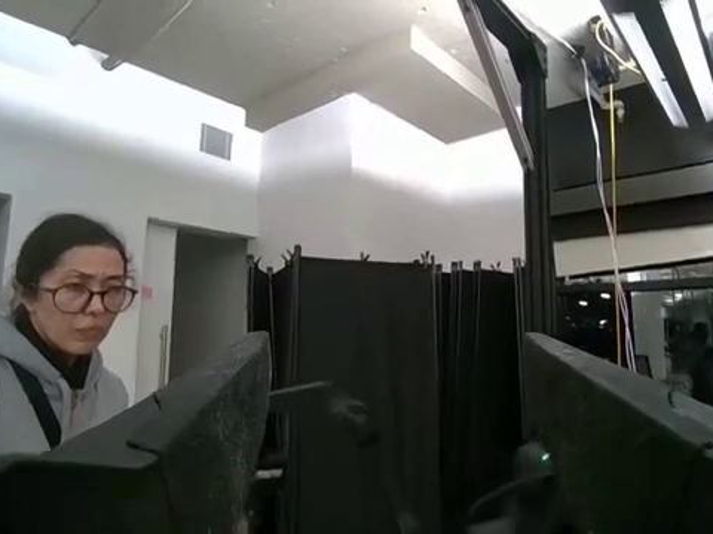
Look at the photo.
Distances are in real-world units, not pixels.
Between pixel 43,171 and pixel 480,227, what's the distance? -> 2.84 metres
Can you tell how far pixel 648,63 is from the camera? -> 1.89 metres
Depth to pixel 416,493, please. -> 2.54 metres
Order pixel 256,310 and pixel 232,292 by distance to the camera: which is closest? -> pixel 256,310
Looking at this photo, what's the depth of pixel 239,230? -> 3.57 metres
